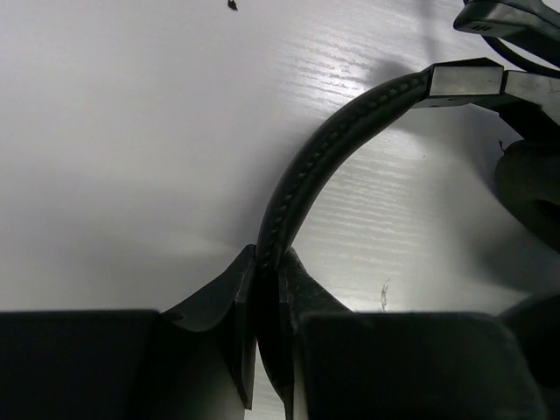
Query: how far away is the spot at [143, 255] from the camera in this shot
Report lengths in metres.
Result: about 0.147m
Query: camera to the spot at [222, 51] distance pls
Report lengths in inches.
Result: about 5.4in
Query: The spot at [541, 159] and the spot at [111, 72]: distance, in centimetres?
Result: about 17.0cm
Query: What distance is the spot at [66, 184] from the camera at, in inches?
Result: about 5.5in
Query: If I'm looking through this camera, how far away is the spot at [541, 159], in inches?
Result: about 5.1in
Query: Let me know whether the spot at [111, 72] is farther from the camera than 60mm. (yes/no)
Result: yes
